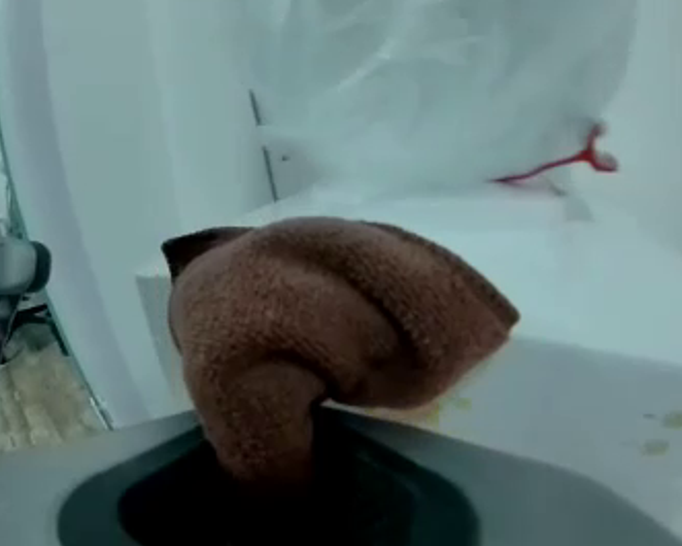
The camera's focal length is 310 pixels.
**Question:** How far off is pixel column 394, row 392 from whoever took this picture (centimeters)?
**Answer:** 9.4 centimeters

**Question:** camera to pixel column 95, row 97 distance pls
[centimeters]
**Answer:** 37.0 centimeters

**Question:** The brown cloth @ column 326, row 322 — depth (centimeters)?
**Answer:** 8.3 centimeters

